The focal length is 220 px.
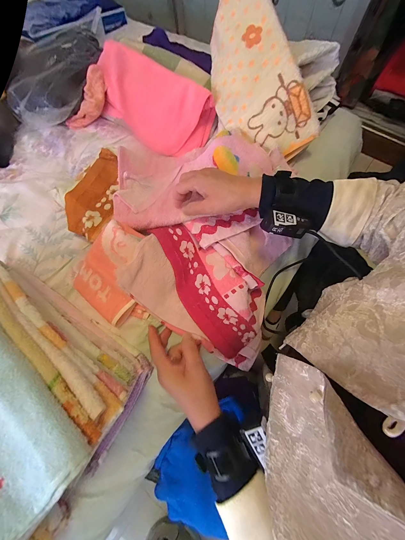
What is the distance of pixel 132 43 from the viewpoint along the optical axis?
0.532m

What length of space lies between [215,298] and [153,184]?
10.41 inches

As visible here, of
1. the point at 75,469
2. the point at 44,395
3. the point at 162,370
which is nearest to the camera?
the point at 75,469

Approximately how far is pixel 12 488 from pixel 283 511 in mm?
242

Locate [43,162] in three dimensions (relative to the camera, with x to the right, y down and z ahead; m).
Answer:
(-0.373, -0.251, 0.520)

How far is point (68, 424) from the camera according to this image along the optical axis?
200 mm

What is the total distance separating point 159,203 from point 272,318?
0.564 m

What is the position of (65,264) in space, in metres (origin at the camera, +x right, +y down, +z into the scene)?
(-0.263, -0.011, 0.425)

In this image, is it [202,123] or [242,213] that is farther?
[202,123]

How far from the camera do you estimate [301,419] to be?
21.9 centimetres

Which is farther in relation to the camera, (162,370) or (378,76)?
(378,76)

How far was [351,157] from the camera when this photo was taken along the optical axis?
510 mm

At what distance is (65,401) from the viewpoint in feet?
0.700

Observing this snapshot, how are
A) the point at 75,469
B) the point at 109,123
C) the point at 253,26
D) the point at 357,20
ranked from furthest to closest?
the point at 357,20, the point at 109,123, the point at 253,26, the point at 75,469

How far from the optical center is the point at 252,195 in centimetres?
33.9

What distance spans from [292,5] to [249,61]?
0.897 metres

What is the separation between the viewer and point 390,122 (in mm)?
1039

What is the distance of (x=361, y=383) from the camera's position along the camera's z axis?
0.189 m

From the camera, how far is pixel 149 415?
0.359 meters

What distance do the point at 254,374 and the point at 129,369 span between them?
0.571m

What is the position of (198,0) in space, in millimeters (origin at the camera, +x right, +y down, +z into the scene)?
(-17, -1235, 1020)

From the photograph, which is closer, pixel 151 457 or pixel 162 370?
pixel 162 370

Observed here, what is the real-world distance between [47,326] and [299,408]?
0.300m
